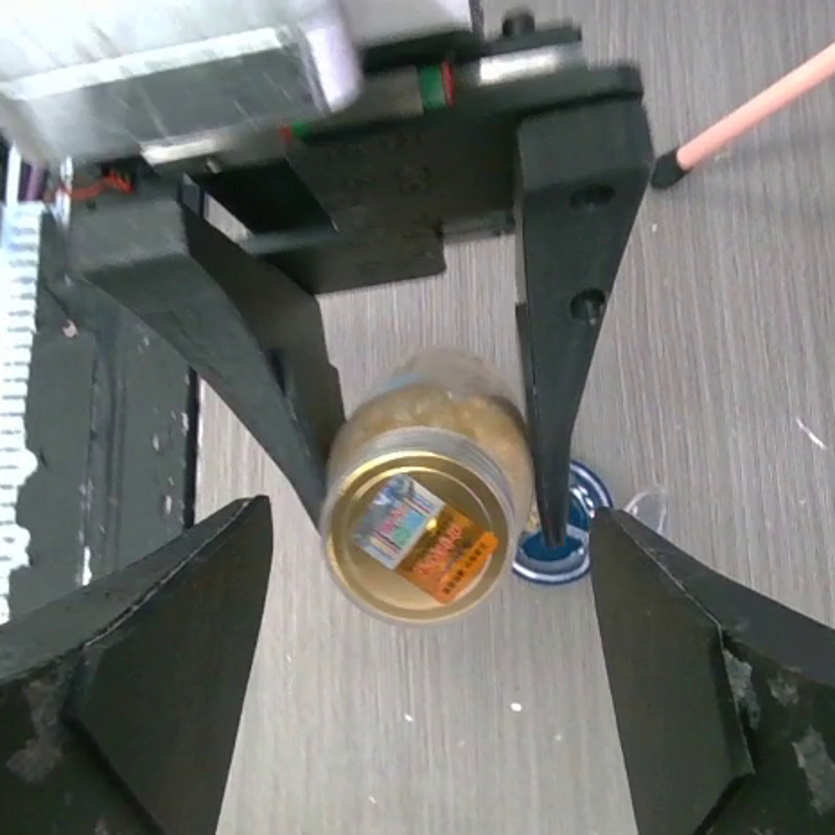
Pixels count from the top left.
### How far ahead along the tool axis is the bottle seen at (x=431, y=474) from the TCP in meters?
0.009

